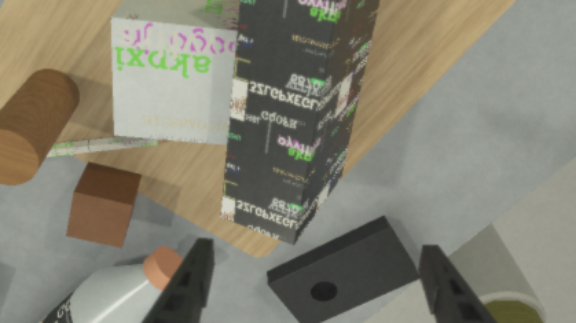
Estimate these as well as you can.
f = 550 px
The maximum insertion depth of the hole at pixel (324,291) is 1.2 cm.
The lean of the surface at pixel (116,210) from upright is 90 deg.
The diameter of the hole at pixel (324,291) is 2.2 cm.
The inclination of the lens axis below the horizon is 59 deg.
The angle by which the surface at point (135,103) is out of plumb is 90 deg.
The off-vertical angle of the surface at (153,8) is 0 deg.
